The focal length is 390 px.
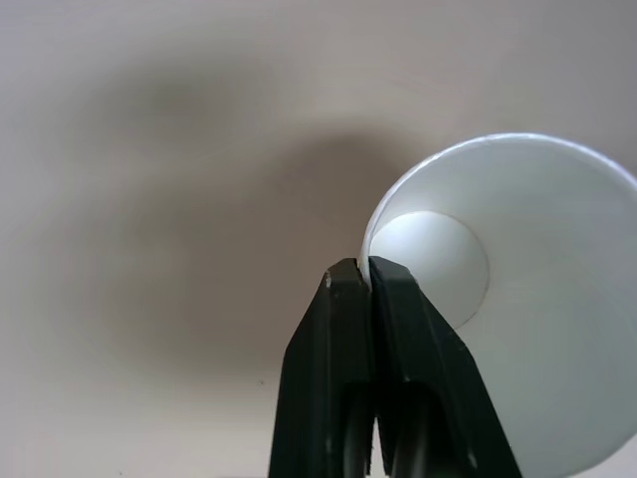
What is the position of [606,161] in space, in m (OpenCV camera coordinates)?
(0.057, -0.016, 0.076)

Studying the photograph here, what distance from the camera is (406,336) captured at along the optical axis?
2.57 inches

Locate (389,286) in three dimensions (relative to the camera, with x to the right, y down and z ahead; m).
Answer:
(0.014, 0.009, 0.075)

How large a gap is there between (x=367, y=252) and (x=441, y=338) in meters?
0.028

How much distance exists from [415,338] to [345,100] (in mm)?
126

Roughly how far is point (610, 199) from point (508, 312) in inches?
2.34

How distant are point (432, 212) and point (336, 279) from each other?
7.7cm

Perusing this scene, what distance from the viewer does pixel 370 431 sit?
0.063 m

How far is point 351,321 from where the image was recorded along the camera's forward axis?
0.068 metres

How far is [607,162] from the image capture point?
0.076 m

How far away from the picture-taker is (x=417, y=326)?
67mm

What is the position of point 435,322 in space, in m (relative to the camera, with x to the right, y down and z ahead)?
(0.021, 0.014, 0.069)

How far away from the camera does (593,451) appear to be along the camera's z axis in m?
0.080

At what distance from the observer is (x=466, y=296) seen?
0.144 m

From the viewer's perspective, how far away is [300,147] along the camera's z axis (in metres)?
0.166

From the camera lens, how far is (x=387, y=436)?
66mm

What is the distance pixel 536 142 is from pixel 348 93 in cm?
10.3
